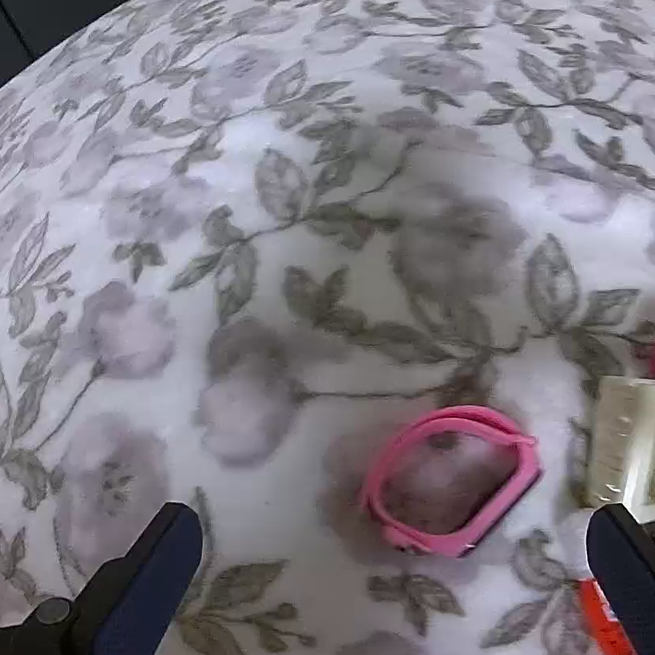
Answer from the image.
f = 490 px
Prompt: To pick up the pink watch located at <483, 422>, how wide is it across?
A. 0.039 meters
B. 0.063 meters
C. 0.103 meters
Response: B. 0.063 meters

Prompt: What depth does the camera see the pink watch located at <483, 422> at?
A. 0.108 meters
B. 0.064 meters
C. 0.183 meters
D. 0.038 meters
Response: C. 0.183 meters

